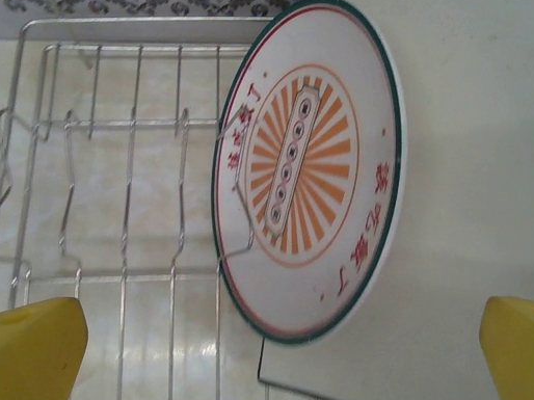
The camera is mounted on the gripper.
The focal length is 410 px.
**Would moving the gripper 10 cm in its pointing direction leave it still before the dish rack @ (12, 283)? Reply YES or NO.**
YES

**Does the small round plate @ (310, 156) sit on the left-hand side of the gripper in this picture? Reply YES or NO.**
NO

**The gripper needs to line up with the dish rack; what side-to-side move does that take?**
Left 18.7 cm

**How much further along its pointing direction must the tool tip go to reach the level of the small round plate?**
12.6 cm

